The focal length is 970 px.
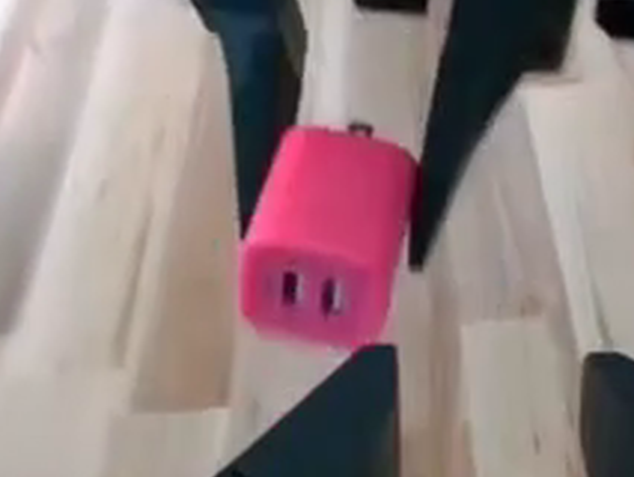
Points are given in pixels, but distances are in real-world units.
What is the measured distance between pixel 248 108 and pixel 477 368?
17.2 centimetres

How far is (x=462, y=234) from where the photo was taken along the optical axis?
421 millimetres

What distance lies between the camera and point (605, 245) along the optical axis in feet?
1.326

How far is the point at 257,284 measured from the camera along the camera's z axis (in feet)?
0.689

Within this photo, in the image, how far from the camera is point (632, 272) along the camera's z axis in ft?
1.284

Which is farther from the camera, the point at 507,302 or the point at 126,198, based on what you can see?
the point at 126,198

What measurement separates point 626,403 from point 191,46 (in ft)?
1.611

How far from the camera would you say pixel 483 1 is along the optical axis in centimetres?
22.8

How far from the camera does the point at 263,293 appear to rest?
8.33 inches

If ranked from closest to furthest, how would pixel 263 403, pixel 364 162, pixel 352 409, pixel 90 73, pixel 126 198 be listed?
pixel 352 409 → pixel 364 162 → pixel 263 403 → pixel 126 198 → pixel 90 73

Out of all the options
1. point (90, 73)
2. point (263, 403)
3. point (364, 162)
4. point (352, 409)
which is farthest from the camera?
point (90, 73)

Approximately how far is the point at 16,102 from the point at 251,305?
363 millimetres

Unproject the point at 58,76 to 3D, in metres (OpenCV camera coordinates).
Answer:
(-0.142, -0.090, 0.548)

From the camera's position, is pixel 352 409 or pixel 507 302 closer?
pixel 352 409

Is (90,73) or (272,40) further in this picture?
(90,73)

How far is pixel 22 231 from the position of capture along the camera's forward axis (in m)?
0.462

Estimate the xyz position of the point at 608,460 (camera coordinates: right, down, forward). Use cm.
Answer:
(2.9, 2.2, 9.2)

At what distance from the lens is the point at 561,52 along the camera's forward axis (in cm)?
24.2

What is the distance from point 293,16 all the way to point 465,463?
0.581 feet

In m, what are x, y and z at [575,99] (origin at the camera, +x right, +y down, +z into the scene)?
(0.130, -0.069, 0.474)

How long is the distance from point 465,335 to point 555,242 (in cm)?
6.3

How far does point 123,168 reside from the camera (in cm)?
48.3

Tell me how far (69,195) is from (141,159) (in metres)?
0.038
